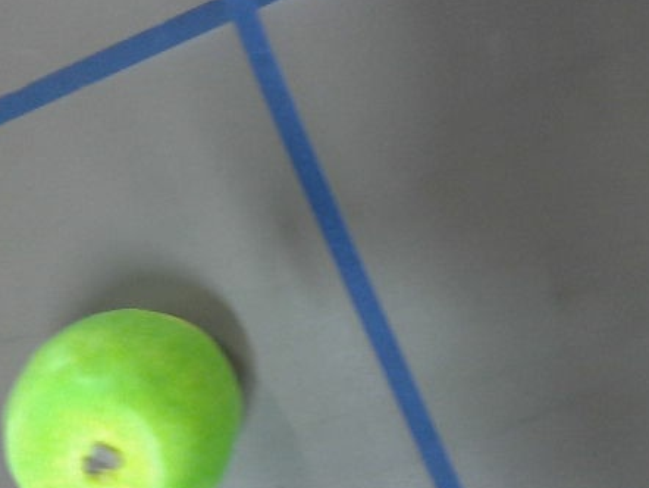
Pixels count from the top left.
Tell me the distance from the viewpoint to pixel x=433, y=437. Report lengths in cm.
Approx. 27 centimeters.
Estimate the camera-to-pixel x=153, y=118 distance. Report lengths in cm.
Approx. 27 centimeters.
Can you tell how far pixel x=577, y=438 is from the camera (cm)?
Approx. 26 centimeters.
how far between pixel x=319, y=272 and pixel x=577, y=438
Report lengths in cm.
Approx. 12 centimeters.
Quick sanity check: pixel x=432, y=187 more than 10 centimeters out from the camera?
Yes.
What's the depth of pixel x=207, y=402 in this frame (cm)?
Approx. 25 centimeters.
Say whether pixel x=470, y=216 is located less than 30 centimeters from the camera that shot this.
Yes.
